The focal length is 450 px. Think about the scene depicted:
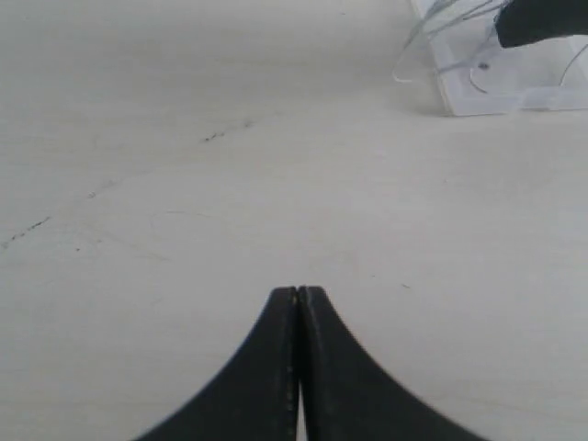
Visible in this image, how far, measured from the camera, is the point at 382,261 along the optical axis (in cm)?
25.3

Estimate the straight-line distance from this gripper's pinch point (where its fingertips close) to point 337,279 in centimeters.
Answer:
13.0

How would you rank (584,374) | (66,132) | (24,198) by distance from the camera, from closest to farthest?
1. (584,374)
2. (24,198)
3. (66,132)

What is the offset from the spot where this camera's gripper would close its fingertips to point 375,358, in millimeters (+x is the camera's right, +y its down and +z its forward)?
(40, 47, 107)

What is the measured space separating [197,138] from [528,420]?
0.24m

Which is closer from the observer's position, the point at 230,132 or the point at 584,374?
the point at 584,374

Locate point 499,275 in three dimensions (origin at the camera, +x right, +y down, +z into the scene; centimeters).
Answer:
(11.4, 4.1, 25.0)

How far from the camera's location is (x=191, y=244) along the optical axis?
10.07 inches

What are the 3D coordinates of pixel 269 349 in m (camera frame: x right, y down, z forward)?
(-0.004, 0.028, 0.085)

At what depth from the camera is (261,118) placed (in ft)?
0.99

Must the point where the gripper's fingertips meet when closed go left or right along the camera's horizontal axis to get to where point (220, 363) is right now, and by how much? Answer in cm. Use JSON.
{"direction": "left", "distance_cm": 3.7}

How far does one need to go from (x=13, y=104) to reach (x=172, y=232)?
0.15 metres

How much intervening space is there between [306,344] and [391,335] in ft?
0.51

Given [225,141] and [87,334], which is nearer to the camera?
[87,334]

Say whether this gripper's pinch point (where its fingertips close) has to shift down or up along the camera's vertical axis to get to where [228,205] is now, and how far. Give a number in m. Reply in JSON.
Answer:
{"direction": "up", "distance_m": 0.029}

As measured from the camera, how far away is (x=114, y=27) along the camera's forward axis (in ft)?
1.13

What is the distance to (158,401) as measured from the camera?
8.49 inches

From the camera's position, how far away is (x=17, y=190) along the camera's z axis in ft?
0.89

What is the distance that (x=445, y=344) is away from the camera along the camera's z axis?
0.23 m

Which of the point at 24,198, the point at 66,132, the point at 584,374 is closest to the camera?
the point at 584,374

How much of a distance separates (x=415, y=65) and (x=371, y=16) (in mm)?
59

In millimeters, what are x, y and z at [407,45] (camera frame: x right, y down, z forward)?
(86, -115, 340)

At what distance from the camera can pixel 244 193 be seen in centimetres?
27.3

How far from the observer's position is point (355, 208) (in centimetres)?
27.0

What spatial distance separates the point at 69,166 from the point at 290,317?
233mm

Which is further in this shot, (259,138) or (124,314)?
(259,138)

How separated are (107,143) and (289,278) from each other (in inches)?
5.77
